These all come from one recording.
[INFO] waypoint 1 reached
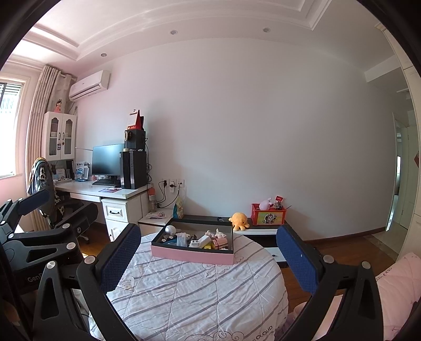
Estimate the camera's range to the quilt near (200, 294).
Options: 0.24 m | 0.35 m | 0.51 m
0.35 m
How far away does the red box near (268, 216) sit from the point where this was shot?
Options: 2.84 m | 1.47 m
1.47 m
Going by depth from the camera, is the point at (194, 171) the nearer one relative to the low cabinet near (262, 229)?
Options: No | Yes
No
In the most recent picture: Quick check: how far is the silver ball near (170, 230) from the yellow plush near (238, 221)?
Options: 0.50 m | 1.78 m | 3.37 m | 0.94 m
0.94 m
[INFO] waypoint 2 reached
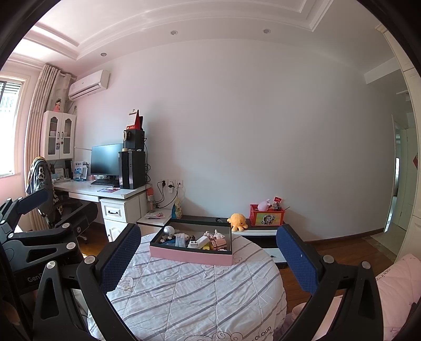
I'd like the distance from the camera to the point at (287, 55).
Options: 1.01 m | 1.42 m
1.42 m
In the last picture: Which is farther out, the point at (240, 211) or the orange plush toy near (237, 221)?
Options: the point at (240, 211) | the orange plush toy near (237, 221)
the point at (240, 211)
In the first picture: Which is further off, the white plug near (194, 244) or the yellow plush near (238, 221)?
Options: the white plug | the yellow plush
the yellow plush
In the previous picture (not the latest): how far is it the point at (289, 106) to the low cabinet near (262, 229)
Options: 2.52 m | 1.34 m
1.34 m
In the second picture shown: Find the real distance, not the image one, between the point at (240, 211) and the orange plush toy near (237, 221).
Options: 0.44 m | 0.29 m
0.29 m
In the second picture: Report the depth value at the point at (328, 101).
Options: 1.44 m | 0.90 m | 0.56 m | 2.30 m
1.44 m
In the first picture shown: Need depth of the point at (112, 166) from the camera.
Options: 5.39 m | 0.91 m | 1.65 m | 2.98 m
1.65 m
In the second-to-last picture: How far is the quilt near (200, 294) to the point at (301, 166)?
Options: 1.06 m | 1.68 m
1.68 m
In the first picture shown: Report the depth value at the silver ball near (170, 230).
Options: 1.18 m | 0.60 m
0.60 m
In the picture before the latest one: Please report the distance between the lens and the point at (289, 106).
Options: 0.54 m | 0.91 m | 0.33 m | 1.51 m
1.51 m
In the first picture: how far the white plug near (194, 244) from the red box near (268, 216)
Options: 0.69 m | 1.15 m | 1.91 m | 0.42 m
1.15 m
